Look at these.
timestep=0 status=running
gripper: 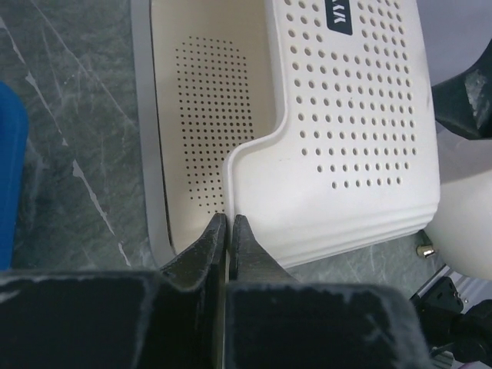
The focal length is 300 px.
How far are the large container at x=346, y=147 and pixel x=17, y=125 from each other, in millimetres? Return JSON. {"answer_mm": 249}
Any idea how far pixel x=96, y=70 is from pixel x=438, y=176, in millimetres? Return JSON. {"answer_mm": 399}
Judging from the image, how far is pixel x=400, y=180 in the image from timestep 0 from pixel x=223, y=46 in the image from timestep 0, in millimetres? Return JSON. {"answer_mm": 286}
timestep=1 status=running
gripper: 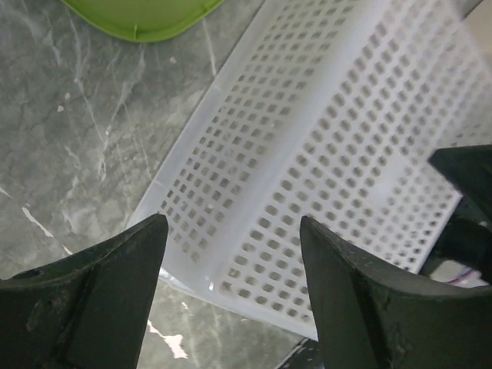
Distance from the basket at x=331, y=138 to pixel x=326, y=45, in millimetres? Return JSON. {"answer_mm": 63}
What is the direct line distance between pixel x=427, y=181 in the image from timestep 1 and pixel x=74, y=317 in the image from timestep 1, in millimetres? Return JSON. {"answer_mm": 267}
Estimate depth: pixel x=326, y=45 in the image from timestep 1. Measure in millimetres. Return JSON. {"answer_mm": 201}
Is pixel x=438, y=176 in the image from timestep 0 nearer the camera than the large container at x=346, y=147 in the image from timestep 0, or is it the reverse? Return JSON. {"answer": "large container at x=346, y=147 in the image from timestep 0"}
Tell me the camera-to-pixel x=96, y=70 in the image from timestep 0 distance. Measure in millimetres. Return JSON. {"answer_mm": 383}
